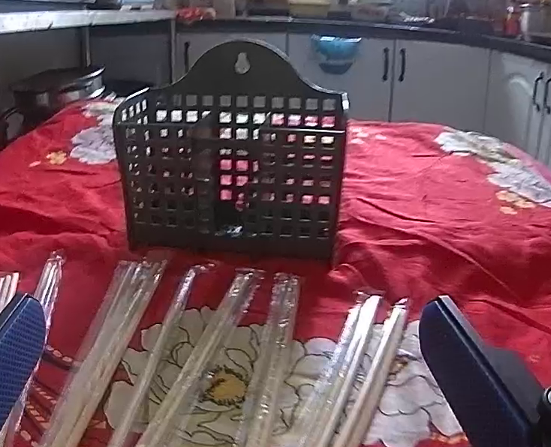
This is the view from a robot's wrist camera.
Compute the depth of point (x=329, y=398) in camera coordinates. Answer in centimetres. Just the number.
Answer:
23.2
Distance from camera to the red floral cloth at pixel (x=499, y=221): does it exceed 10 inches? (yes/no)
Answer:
Yes
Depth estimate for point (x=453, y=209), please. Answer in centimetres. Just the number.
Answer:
44.1
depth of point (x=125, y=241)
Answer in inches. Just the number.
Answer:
14.8
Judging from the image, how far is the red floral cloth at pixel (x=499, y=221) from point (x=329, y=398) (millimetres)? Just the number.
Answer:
273
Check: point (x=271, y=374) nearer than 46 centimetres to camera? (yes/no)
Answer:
Yes
